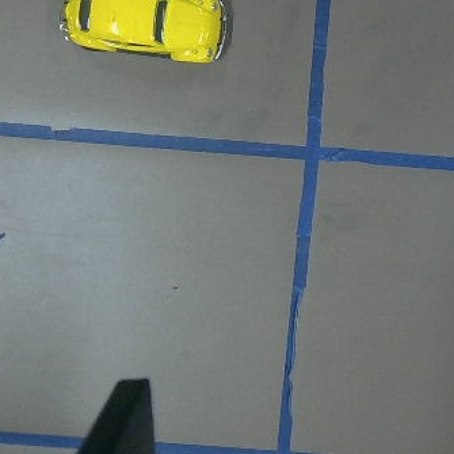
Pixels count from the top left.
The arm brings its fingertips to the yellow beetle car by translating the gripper 137 mm to the left, 131 mm up and 274 mm forward.
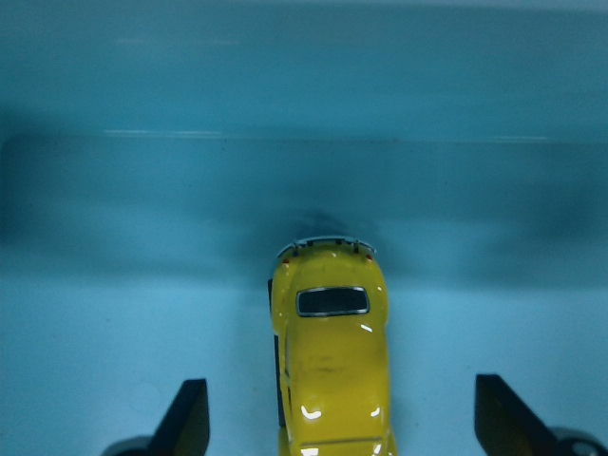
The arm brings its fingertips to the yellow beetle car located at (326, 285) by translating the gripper 5 mm to the left, 38 mm up and 2 mm forward.
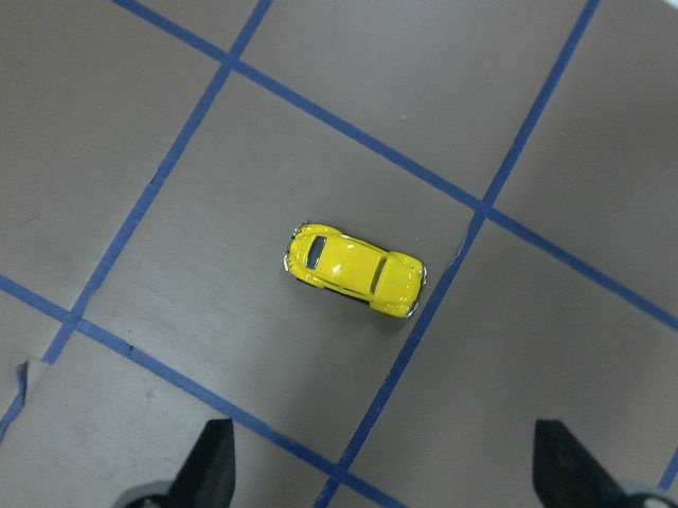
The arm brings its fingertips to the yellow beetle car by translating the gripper 21 mm to the right, 18 mm up and 205 mm forward.
